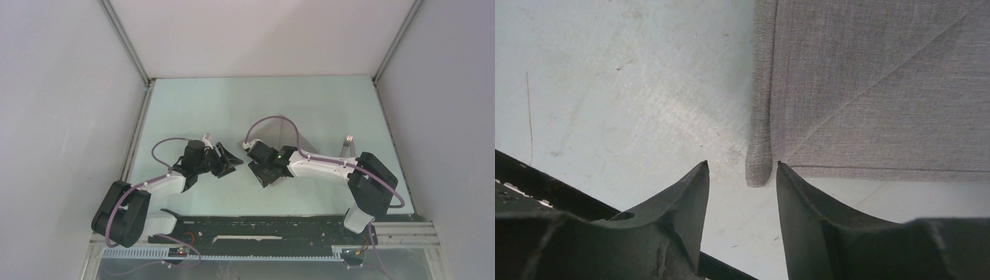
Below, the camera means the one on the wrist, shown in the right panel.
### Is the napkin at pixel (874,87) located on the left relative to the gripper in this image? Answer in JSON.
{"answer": false}

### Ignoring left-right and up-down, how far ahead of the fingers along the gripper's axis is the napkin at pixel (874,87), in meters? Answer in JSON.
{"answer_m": 0.054}

